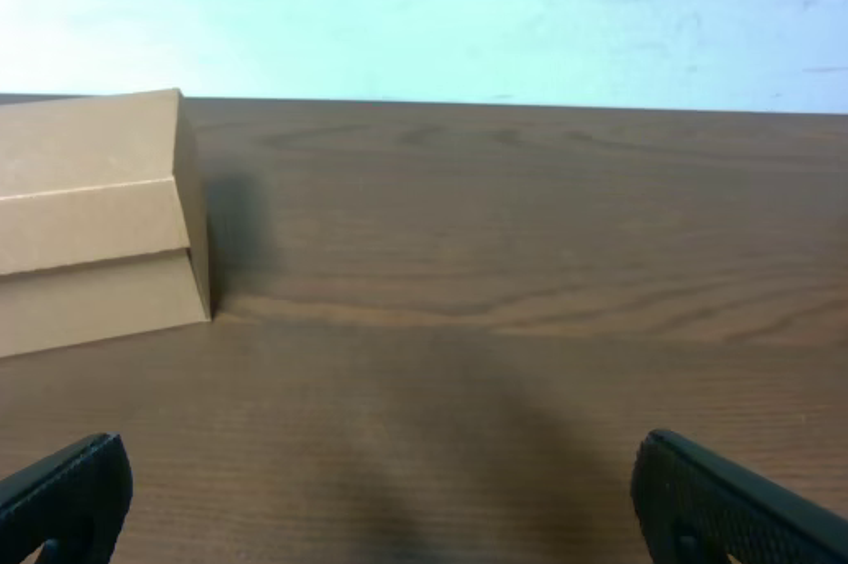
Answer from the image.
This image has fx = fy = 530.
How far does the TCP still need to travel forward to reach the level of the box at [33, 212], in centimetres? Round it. Roughly 17 centimetres ahead of the tips.
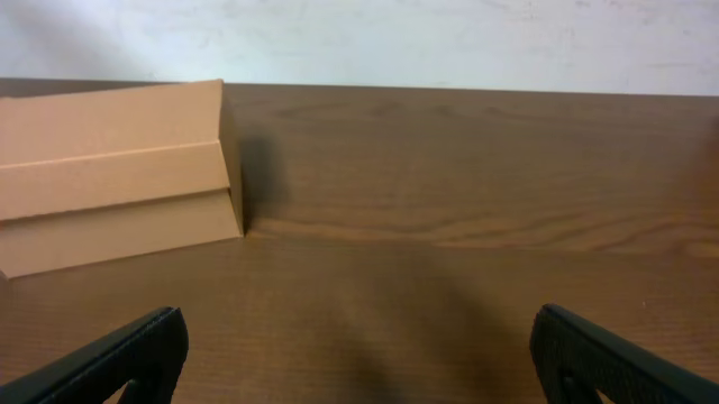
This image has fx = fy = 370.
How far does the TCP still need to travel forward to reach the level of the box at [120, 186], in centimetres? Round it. Roughly 17 centimetres ahead of the tips.
